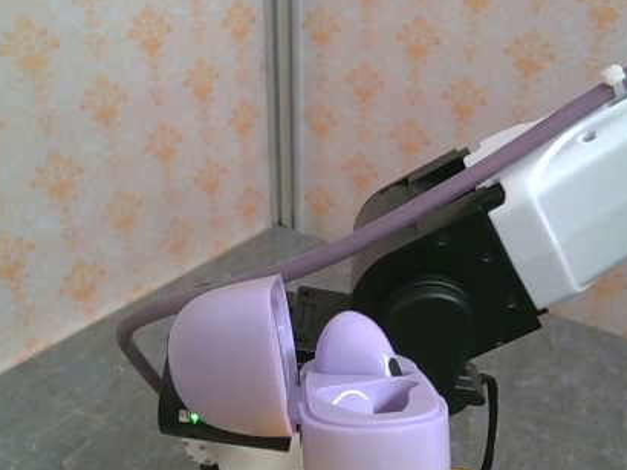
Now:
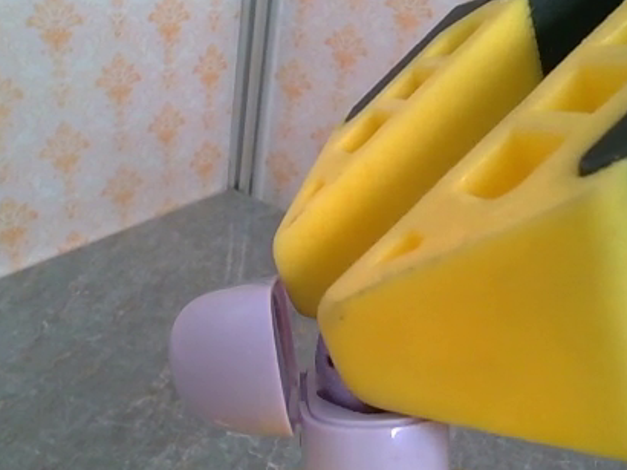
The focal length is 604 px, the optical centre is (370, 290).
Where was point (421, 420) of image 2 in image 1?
moved
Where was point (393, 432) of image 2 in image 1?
moved
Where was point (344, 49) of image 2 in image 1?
[363, 85]
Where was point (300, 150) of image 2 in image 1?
[334, 182]
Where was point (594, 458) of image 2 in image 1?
out of view
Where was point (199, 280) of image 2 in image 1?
hidden
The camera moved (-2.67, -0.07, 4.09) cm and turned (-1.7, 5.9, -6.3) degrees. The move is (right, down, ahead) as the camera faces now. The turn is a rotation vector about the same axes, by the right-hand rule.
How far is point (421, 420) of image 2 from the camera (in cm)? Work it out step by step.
In image 1: it moved, so can't triangulate
Depth ~ 7.5 cm
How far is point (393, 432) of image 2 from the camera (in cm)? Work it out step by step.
In image 1: it moved, so can't triangulate
Depth ~ 7.3 cm
